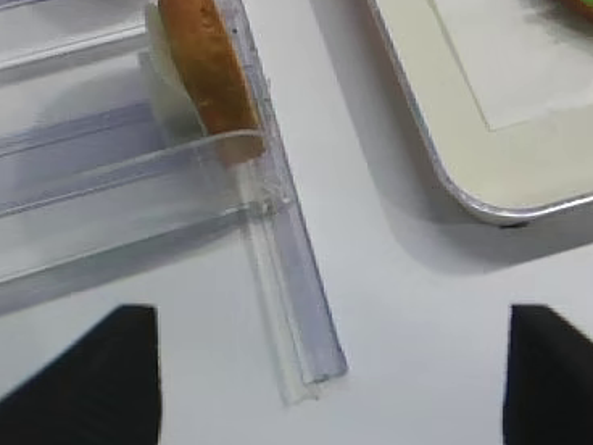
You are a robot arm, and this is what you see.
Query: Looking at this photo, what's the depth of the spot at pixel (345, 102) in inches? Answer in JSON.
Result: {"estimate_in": 13.5}
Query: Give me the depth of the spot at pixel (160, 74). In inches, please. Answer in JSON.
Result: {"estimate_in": 11.6}
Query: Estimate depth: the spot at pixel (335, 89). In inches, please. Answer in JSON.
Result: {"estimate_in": 13.6}
